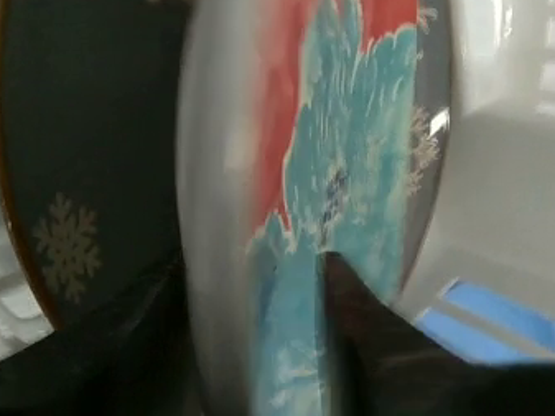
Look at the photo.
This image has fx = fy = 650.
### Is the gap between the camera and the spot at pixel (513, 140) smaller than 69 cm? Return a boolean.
True

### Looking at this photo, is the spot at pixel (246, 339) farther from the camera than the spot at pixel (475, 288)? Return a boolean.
False

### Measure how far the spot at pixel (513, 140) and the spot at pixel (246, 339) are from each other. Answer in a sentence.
That's roughly 21.3 cm.

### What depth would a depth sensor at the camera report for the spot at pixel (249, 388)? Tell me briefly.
Estimated at 10.7 cm.

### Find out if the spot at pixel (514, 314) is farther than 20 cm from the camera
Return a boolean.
True

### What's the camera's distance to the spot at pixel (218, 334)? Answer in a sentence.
I'd say 10.4 cm.

